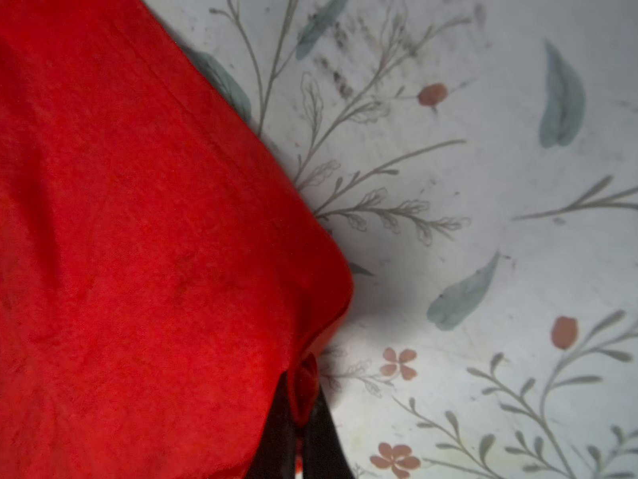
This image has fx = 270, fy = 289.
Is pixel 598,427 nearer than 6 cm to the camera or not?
nope

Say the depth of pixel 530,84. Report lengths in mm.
It's about 79 mm away.

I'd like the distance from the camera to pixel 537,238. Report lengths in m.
Somewhere near 0.089 m.

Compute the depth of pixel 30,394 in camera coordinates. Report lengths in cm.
Around 16.4 cm.

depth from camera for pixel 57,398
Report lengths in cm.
Roughly 14.3 cm.

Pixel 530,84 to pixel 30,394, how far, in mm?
Best guess: 295 mm.

